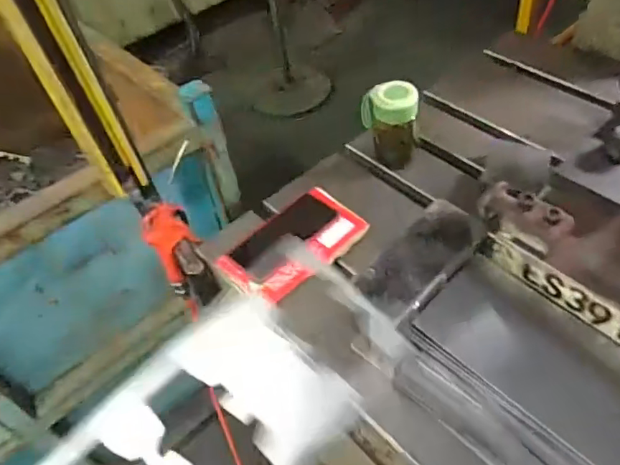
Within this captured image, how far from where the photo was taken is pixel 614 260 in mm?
545

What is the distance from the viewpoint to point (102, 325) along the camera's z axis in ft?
3.701

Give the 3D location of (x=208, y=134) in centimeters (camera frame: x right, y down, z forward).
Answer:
(-19.4, -18.8, 103.5)

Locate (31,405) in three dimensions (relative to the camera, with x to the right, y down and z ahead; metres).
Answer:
(-0.561, 0.348, 1.107)

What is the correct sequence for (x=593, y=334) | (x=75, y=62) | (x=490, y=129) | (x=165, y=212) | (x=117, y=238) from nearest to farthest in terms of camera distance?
(x=593, y=334), (x=75, y=62), (x=165, y=212), (x=490, y=129), (x=117, y=238)

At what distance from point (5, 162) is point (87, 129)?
140.7cm

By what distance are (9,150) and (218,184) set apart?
44.30 inches

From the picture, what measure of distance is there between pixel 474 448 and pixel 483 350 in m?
0.103

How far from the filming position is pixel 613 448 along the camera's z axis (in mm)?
533

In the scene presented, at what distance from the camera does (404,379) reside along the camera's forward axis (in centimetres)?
60.0

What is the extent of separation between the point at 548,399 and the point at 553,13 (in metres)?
0.971

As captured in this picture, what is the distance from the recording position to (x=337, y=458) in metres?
1.219

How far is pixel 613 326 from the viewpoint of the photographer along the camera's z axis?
0.527m

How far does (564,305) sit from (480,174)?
0.943 ft

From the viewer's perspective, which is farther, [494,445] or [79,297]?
[79,297]

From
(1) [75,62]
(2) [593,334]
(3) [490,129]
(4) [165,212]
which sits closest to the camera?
(2) [593,334]

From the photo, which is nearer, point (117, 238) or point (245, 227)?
point (245, 227)

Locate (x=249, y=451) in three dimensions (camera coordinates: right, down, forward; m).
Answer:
(-0.041, 0.150, 0.370)

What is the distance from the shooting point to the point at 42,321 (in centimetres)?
105.7

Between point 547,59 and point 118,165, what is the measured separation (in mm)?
1015

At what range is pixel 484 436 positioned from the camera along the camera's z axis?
55.6 cm

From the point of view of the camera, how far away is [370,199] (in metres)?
0.819
